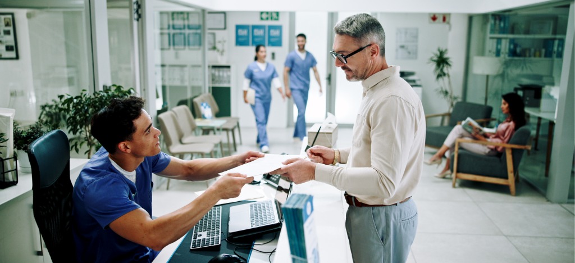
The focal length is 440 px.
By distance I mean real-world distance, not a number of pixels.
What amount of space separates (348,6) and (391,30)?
46.6 inches

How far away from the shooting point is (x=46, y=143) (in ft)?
5.64

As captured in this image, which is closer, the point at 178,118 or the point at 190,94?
the point at 178,118

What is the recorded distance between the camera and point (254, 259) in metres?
1.69

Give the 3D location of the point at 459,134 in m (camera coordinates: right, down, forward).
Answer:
(2.06, 0.03, 5.25)

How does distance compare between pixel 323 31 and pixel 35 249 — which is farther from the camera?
pixel 323 31

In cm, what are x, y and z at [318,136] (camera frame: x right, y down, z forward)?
(19, 3, 274)

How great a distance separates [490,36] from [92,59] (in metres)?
5.29

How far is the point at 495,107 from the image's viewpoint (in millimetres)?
6016

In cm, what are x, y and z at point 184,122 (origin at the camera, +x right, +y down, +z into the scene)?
(-125, -11, 530)

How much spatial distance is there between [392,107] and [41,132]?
2.30 meters

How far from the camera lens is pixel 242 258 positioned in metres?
1.68

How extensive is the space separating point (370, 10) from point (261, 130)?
2505mm

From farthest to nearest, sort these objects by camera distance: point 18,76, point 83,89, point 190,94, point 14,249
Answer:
1. point 190,94
2. point 83,89
3. point 18,76
4. point 14,249

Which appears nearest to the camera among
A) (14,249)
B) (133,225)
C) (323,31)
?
(133,225)

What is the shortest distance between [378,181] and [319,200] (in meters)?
0.78

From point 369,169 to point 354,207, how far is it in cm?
33

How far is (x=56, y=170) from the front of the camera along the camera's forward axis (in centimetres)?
179

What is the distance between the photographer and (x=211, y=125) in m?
5.48

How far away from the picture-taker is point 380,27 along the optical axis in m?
1.69

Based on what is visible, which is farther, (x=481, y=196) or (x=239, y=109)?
(x=239, y=109)

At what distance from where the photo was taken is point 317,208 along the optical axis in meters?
2.18

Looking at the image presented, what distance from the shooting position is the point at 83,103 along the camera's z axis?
320 centimetres
